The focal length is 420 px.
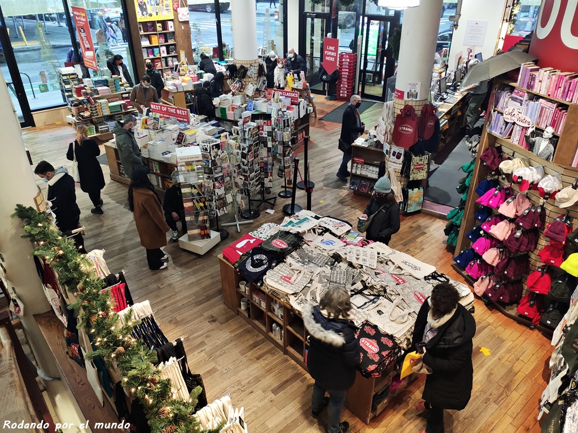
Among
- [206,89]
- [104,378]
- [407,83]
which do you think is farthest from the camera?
[206,89]

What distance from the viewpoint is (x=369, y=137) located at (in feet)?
26.5

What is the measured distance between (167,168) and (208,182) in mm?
2011

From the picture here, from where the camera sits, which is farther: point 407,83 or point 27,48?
point 27,48

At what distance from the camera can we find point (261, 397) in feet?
13.9

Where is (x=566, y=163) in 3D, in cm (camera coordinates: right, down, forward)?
(284, -54, 428)

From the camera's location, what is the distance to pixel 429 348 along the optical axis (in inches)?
131

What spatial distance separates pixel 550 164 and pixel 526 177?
0.86ft

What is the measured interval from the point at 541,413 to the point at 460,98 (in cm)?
822

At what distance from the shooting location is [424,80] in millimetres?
6848

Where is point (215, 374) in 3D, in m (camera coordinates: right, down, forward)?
(-0.79, 1.70, 4.49)

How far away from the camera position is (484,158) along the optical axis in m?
5.41

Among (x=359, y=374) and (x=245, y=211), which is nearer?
(x=359, y=374)

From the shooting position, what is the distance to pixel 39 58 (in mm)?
11664

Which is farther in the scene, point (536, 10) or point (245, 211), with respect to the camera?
point (536, 10)

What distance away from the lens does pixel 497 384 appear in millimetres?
4379

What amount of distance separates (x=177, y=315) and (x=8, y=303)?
185 cm

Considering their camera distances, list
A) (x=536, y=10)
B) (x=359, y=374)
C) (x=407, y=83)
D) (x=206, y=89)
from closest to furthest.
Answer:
1. (x=359, y=374)
2. (x=407, y=83)
3. (x=206, y=89)
4. (x=536, y=10)

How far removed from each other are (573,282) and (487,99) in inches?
197

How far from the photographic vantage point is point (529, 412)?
4.10 meters

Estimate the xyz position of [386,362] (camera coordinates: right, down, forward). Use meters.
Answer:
(0.86, 1.29, 3.69)

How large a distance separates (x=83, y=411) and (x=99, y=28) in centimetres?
1251

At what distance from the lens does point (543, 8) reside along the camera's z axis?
485cm
